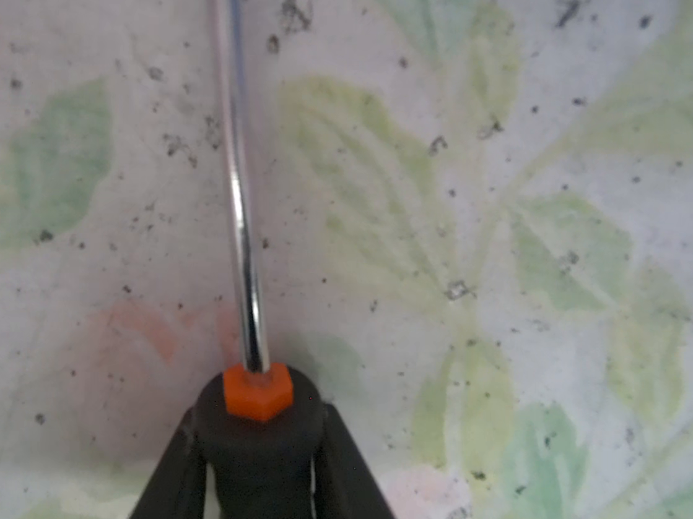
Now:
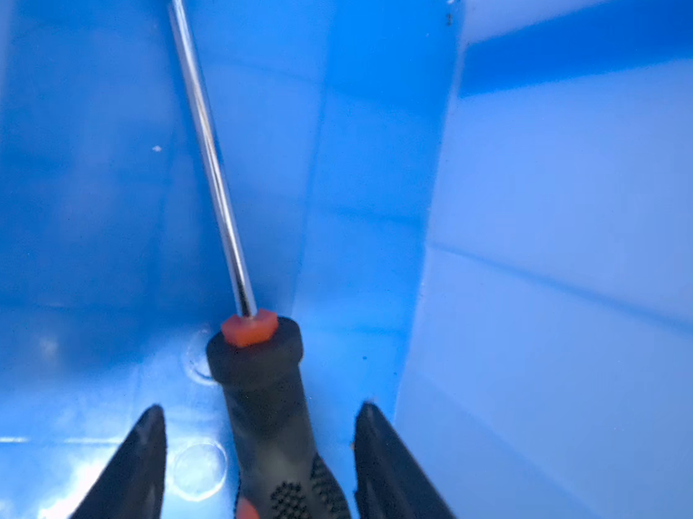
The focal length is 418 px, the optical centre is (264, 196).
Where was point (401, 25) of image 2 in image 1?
out of view
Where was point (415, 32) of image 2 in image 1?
out of view
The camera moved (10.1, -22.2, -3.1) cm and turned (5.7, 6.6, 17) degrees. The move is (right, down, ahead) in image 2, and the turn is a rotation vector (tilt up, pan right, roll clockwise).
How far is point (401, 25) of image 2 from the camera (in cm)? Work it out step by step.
Same point in image 1: out of view, so can't triangulate
Estimated depth ~ 12.1 cm
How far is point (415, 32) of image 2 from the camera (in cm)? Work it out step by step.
Same point in image 1: out of view, so can't triangulate
Estimated depth ~ 12.3 cm
